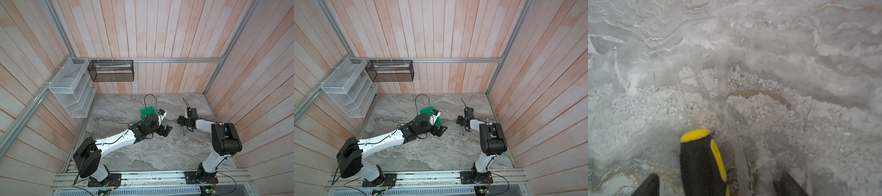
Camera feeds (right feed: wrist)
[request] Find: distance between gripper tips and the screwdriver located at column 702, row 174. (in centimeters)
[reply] Close to 1.3 cm.
